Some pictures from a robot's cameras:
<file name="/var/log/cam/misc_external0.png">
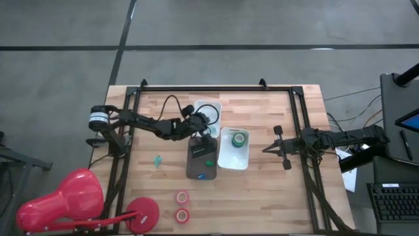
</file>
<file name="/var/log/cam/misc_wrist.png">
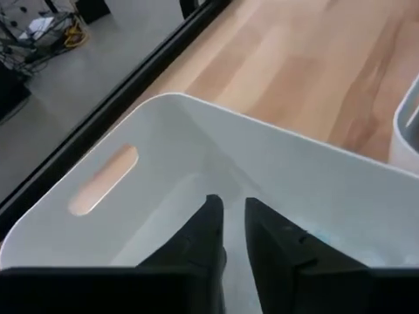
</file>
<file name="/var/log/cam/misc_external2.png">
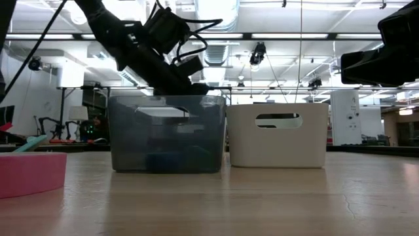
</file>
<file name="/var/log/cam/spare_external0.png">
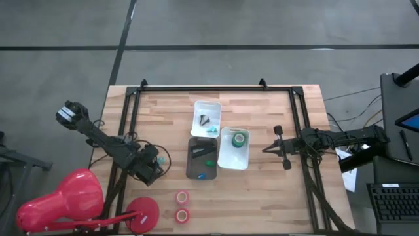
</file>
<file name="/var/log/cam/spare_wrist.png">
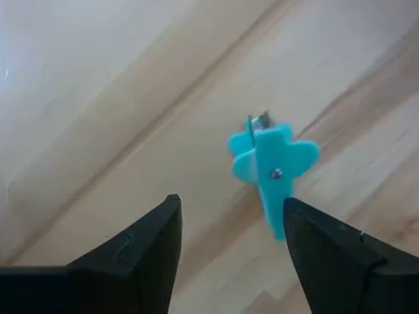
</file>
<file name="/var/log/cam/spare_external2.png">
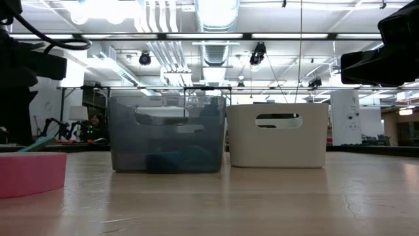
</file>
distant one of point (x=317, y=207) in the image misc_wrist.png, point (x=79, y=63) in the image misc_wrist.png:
point (x=79, y=63) in the image misc_wrist.png
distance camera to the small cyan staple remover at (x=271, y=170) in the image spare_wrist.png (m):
0.129
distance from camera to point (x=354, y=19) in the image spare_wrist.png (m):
0.142
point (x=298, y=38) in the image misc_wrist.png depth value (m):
0.320
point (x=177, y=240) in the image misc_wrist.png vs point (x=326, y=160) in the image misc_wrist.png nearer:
point (x=177, y=240) in the image misc_wrist.png
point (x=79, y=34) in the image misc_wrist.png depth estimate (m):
2.218
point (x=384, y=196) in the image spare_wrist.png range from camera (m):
0.139
